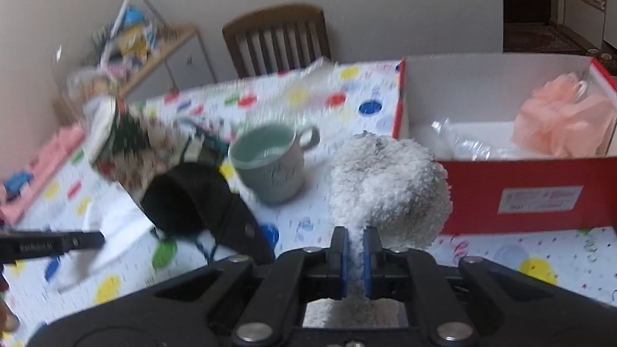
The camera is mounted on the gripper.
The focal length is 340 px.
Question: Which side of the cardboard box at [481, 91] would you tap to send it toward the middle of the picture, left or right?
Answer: right

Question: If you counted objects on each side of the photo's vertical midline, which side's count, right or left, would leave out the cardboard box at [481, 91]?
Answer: left

